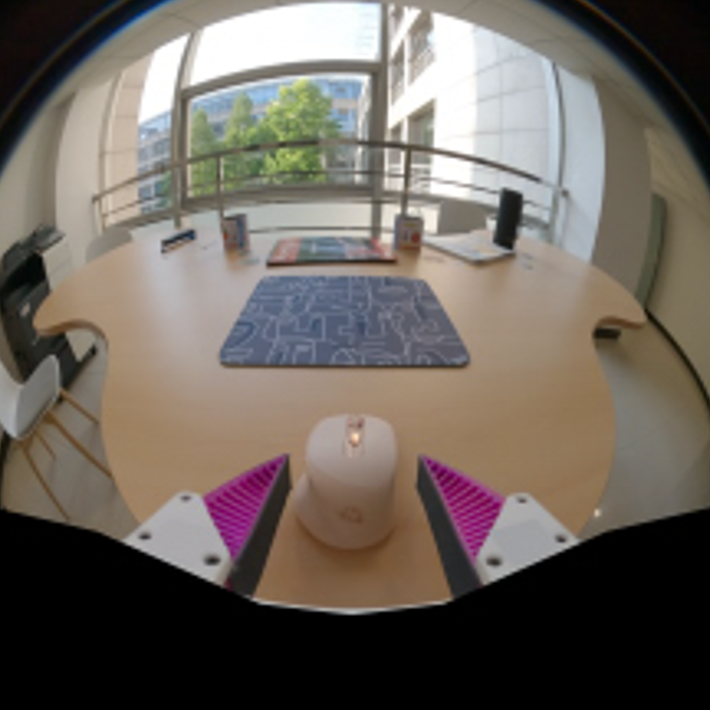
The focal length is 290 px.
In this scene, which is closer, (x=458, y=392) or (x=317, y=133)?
(x=458, y=392)

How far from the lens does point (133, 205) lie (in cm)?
165.5

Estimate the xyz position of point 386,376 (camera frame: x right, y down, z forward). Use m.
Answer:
(0.033, 0.023, 0.304)

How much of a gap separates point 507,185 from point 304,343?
93.14 inches

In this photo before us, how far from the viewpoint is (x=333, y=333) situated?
0.359 metres

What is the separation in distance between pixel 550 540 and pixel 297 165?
2180 mm

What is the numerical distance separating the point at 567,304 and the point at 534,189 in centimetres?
208.2

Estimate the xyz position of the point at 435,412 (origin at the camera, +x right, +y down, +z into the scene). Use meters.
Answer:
(0.077, 0.055, 0.265)

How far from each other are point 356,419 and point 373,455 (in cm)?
4.2

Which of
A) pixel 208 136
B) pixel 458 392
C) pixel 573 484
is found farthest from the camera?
pixel 208 136

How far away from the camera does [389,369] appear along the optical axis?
313 mm

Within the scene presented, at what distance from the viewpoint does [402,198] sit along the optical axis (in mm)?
1776

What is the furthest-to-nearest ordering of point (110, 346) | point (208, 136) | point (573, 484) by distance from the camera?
point (208, 136) → point (110, 346) → point (573, 484)

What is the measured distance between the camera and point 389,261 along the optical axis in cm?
58.9

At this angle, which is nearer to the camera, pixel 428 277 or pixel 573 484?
pixel 573 484

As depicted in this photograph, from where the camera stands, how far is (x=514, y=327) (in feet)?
1.324

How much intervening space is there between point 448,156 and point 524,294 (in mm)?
1686

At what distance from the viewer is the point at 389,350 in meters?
0.337

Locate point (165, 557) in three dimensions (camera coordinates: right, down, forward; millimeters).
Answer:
(-57, 62, 54)

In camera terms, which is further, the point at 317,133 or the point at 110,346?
the point at 317,133

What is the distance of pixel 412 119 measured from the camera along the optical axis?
1585mm

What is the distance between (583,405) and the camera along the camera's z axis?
268 millimetres

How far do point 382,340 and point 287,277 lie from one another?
0.807 ft
